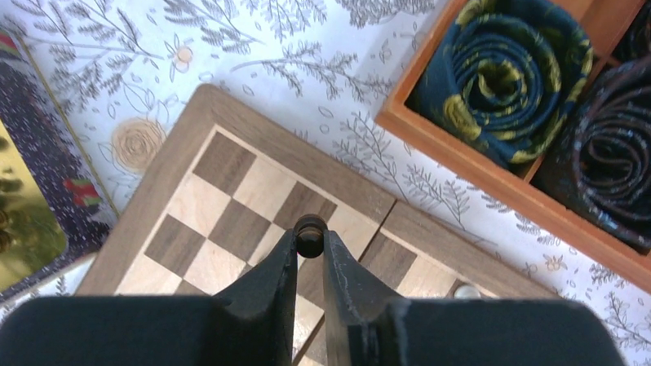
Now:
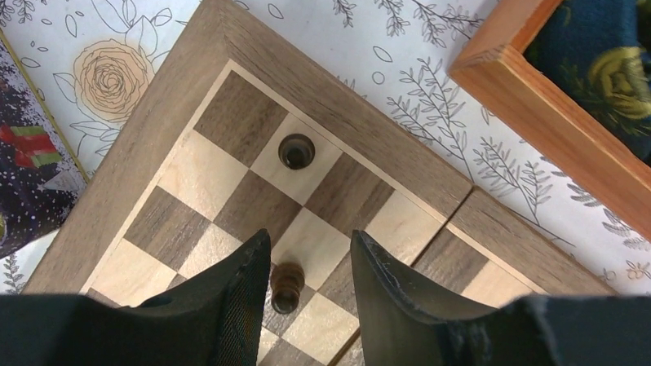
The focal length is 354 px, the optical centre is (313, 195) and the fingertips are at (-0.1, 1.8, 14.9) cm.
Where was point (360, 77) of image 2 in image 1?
[311, 129]
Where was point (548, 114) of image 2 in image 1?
[432, 142]
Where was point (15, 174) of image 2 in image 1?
[74, 209]
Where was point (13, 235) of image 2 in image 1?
[72, 249]
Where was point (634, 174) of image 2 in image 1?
[500, 179]
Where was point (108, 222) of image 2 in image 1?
[133, 242]
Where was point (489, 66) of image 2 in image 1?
[387, 114]
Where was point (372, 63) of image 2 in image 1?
[318, 119]
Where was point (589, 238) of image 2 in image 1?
[508, 238]
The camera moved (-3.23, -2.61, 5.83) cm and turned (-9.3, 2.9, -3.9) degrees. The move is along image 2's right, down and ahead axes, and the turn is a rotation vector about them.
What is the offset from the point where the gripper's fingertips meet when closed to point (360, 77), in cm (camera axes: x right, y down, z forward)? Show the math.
Same point in image 1: (311, 129)
Lens distortion: small
With the camera's turn undone = (311, 129) rotated by (9.3, -2.9, 3.9) degrees = (299, 66)
Parallax in x = 299 - 360 = -61 px
Pixels from centre = 299 - 313 = -14 px
Depth = (focal length * move right - pixels from centre * move ahead) / parallax = (354 * (-3.23) - (-14) * 5.83) / (-61) = (-1143.42 - (-81.62)) / (-61) = -1061.8 / (-61) = 17.4 cm
Right of the camera = (x - centre x) * depth / focal length = (360 - 313) * 17.4 / 354 = 2.3 cm
Down from the camera = (y - centre y) * depth / focal length = (77 - 195) * 17.4 / 354 = -5.8 cm
Offset = (right, down, depth) - fingertips = (2.3, -5.8, 17.4) - (-0.1, 1.8, 14.9) = (2.4, -7.6, 2.5) cm
If I closed now, would that point be between the fingertips? no
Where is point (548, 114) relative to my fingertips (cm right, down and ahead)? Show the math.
Same point in image 1: (432, 142)
Lens distortion: small
With the camera's turn undone = (432, 142) rotated by (9.3, -2.9, 3.9) degrees = (422, 91)
Parallax in x = 422 - 548 = -126 px
Pixels from centre = 422 - 313 = 109 px
Depth = (focal length * move right - pixels from centre * move ahead) / parallax = (354 * (-3.23) - 109 * 5.83) / (-126) = (-1143.42 - 635.47) / (-126) = -1778.89 / (-126) = 14.1 cm
Right of the camera: about 9.5 cm
Down from the camera: about -3.3 cm
Offset = (right, down, depth) - fingertips = (9.5, -3.3, 14.1) - (-0.1, 1.8, 14.9) = (9.6, -5.1, -0.8) cm
If I closed now, would that point be between the fingertips? no
